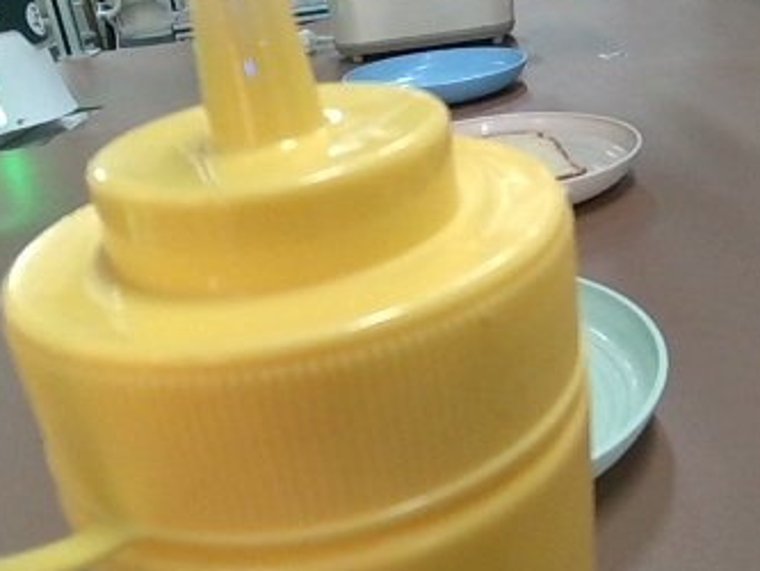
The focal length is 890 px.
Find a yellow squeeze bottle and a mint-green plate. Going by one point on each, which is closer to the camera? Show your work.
Yellow squeeze bottle: at (297, 336), depth ≈ 7.3 cm
Mint-green plate: at (621, 336), depth ≈ 37.3 cm
Depths: 7.3 < 37.3
Closer: yellow squeeze bottle
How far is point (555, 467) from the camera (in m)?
0.091
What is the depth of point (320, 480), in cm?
7.7
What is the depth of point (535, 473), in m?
0.088
